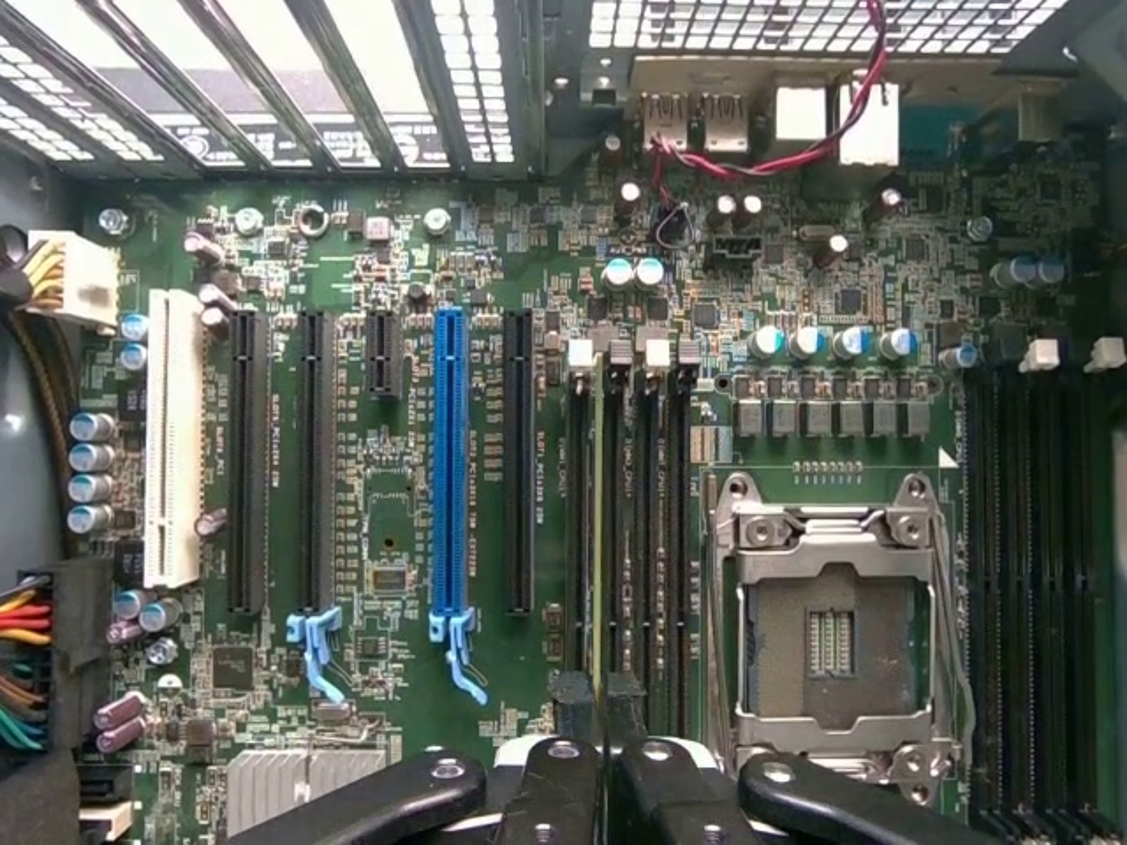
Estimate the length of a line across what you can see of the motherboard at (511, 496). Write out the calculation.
Real size ≈ 30.8 cm
Edges: (83, 511), (1088, 478)
Size in the image = sqrt((1088 - 83)^2 + (511 - 478)^2) = 1006 px
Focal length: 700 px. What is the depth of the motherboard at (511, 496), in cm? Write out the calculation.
Distance from the camera = focal length * real size / size in the image = 700 * 30.8 / 1006 = 21.4 cm
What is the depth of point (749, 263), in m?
0.214
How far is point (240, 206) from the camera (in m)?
0.216
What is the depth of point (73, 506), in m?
0.209
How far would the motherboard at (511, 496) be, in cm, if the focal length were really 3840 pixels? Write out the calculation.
Distance from the camera = focal length * real size / size in the image = 3840 * 30.8 / 1006 = 117.6 cm
